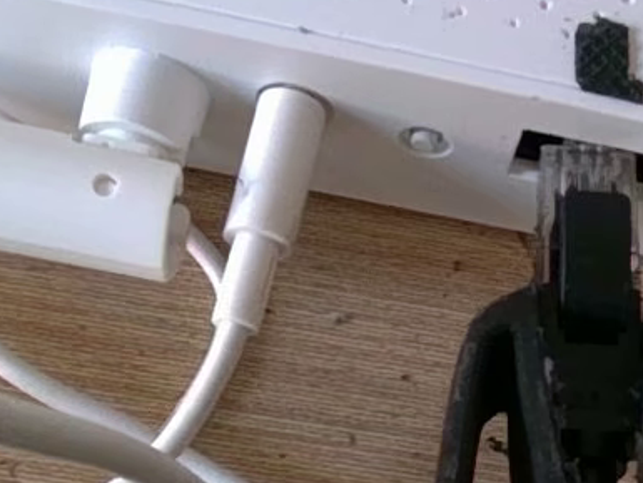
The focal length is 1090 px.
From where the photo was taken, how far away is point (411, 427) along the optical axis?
0.15 meters

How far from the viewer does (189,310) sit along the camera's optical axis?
0.517 feet

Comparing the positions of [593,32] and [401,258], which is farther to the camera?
[401,258]

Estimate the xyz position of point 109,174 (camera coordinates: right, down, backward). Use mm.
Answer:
(-23, -7, -131)

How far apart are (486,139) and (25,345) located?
0.225 feet

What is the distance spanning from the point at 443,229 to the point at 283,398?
0.04m

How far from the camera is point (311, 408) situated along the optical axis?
0.493 ft

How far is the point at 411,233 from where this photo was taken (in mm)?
161

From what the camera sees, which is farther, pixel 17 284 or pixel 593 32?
pixel 17 284

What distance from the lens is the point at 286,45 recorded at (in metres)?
0.13

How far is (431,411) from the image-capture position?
150 mm

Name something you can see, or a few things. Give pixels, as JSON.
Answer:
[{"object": "ethernet cable", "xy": [590, 264]}]

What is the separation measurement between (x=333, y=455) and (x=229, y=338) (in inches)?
0.82

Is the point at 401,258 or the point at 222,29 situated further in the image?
the point at 401,258

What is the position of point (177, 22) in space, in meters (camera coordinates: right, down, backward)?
(-0.016, -0.024, -0.131)

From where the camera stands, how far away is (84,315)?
15.7cm

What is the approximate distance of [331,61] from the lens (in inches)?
5.16

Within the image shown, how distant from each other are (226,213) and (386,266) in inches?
0.96
